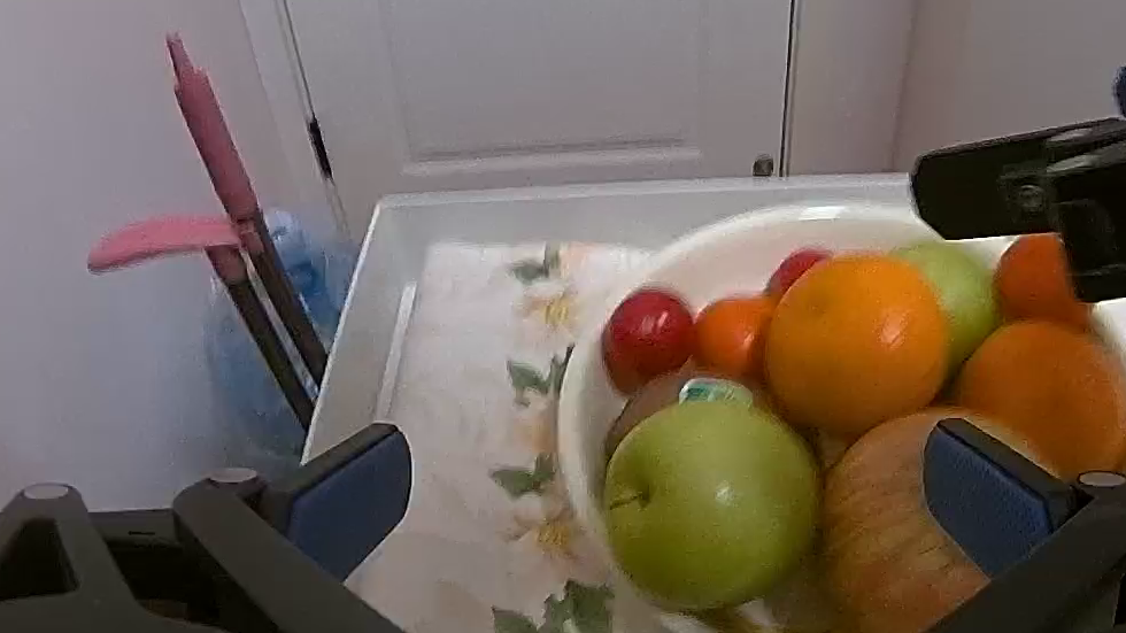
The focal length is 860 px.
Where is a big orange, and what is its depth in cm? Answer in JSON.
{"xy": [855, 345], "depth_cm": 23.7}
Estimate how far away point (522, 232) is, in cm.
34.8
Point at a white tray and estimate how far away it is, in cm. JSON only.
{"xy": [405, 236], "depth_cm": 33.8}
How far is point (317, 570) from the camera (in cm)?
7.6
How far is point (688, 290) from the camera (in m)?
0.319
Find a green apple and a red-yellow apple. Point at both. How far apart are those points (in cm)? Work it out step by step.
Green apple: at (711, 506), depth: about 19.3 cm
Red-yellow apple: at (893, 534), depth: about 18.9 cm
Difference across the image: about 4.4 cm
Depth difference = 19.3 - 18.9 = 0.4 cm
Distance = sqrt(difference across the image^2 + depth difference^2) = sqrt(4.4^2 + 0.4^2) = 4.4 cm
